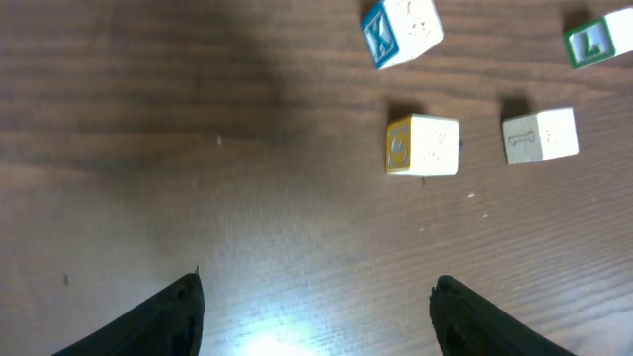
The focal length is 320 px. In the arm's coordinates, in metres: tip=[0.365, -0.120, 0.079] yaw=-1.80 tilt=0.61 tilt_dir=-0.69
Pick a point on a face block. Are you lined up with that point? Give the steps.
Face block: at (539, 133)
Going straight down, the gripper lands at: (270, 251)
Error right in the picture ≈ 0.163 m
Error up in the picture ≈ 0.072 m
Picture right, in the arm's axes = (cos(yaw), sin(yaw)) = (cos(-1.80), sin(-1.80)) = (-0.227, -0.974)
Picture up, in the arm's axes = (-sin(yaw), cos(yaw)) = (0.974, -0.227)
Move = error right × picture right + error up × picture up = 0.163 × (-0.227, -0.974) + 0.072 × (0.974, -0.227) = (0.033, -0.175) m
Goal = tip + move = (0.365, -0.120) + (0.033, -0.175) = (0.398, -0.295) m
Length of the move = √(0.033² + (-0.175)²) = 0.178 m
Lined up (within 0.02 m)? 0.178 ≥ 0.02, so no
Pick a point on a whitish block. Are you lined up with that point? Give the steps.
Whitish block: at (403, 30)
Going straight down, the gripper lands at: (270, 251)
Error right in the picture ≈ 0.065 m
Error up in the picture ≈ 0.122 m
Picture right, in the arm's axes = (cos(yaw), sin(yaw)) = (cos(-1.80), sin(-1.80)) = (-0.227, -0.974)
Picture up, in the arm's axes = (-sin(yaw), cos(yaw)) = (0.974, -0.227)
Move = error right × picture right + error up × picture up = 0.065 × (-0.227, -0.974) + 0.122 × (0.974, -0.227) = (0.104, -0.091) m
Goal = tip + move = (0.365, -0.120) + (0.104, -0.091) = (0.469, -0.211) m
Length of the move = √(0.104² + (-0.091)²) = 0.138 m
Lined up (within 0.02 m)? 0.138 ≥ 0.02, so no
